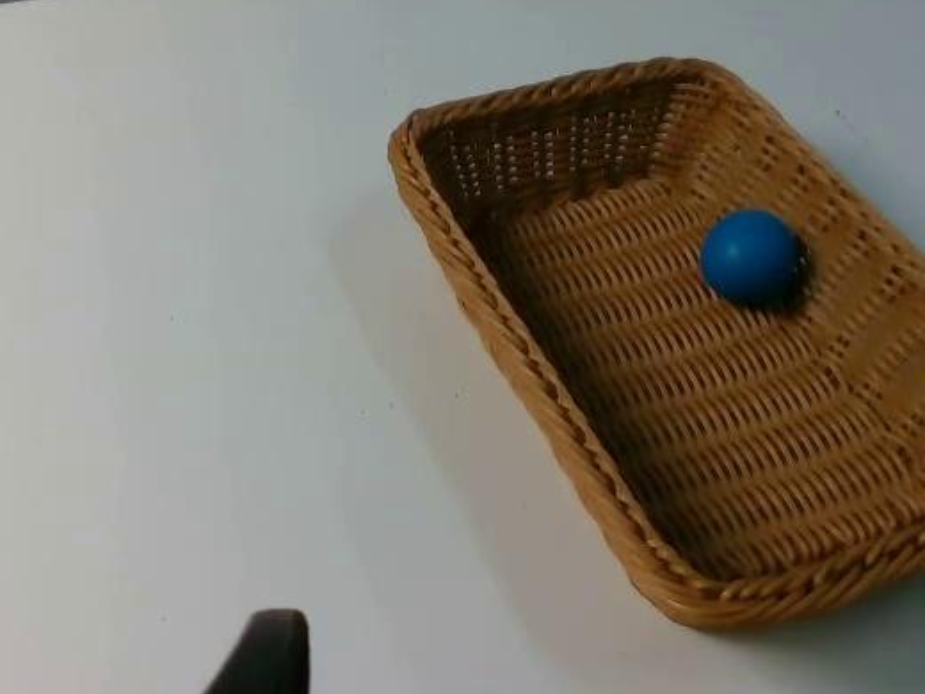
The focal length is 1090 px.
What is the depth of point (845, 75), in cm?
67.9
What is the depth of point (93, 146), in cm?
61.8
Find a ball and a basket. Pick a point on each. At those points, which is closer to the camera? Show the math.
Ball: at (753, 255), depth ~ 50.4 cm
Basket: at (534, 369), depth ~ 43.4 cm
Depths: 43.4 < 50.4
Closer to the camera: basket
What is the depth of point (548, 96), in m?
0.548
